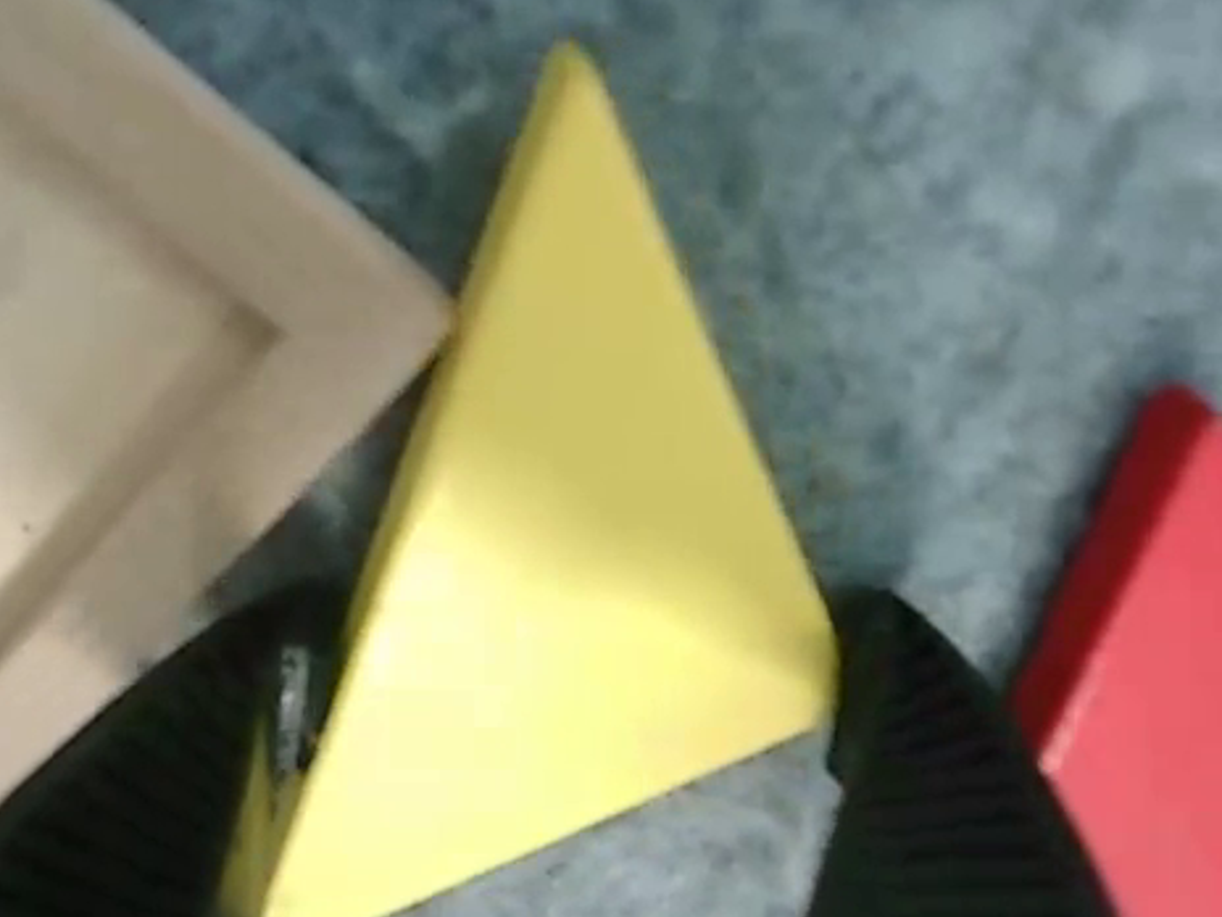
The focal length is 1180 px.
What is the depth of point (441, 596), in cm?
10.3
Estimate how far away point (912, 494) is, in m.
0.11
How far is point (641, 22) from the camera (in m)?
0.09
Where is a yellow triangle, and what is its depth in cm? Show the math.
Location: (593, 625)
Edges: (392, 497), (829, 643)
Size in the image = sqrt((829 - 392)**2 + (643 - 497)**2) = 461 px
True size ~ 4.2 cm
Distance = focal length * true size / size in the image = 1180 * 4.2 / 461 = 10.8 cm
